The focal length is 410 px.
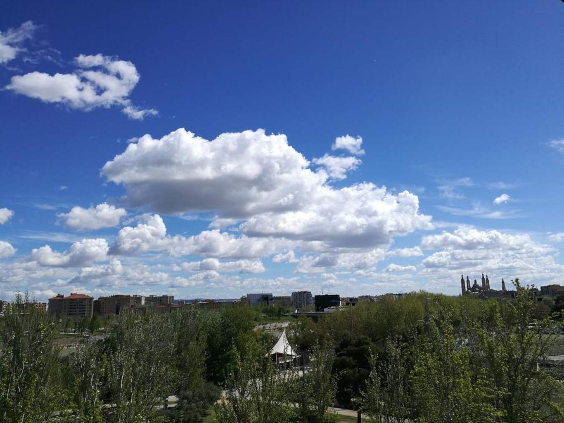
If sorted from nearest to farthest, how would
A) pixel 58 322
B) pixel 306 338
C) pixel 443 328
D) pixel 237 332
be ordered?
pixel 443 328 → pixel 58 322 → pixel 237 332 → pixel 306 338

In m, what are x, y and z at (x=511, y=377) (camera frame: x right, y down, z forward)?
(5.95, 4.31, 10.74)

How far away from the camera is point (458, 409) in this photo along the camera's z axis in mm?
10672

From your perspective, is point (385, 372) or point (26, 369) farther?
point (385, 372)

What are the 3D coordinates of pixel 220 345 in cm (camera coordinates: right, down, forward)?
(-563, 1234, 3806)

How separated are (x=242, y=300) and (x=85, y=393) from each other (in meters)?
33.5

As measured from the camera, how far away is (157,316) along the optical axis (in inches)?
1278

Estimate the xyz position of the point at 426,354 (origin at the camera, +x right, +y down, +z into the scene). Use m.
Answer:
(4.50, 4.45, 12.84)

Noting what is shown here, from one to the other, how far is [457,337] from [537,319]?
7.20 metres

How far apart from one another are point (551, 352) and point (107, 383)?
1948 cm

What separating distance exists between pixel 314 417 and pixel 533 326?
1397 cm

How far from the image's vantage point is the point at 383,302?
46.4 metres

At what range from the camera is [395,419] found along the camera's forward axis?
1589cm

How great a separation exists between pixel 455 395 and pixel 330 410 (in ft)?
69.5

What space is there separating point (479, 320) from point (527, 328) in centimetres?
431

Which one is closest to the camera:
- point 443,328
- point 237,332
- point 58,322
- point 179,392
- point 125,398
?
point 443,328

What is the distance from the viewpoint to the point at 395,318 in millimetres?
43781

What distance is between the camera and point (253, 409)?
12781mm

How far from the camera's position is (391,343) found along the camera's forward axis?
18.1 m

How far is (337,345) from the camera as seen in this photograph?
3170 centimetres

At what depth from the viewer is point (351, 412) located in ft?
97.6

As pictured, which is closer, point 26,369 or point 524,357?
point 524,357
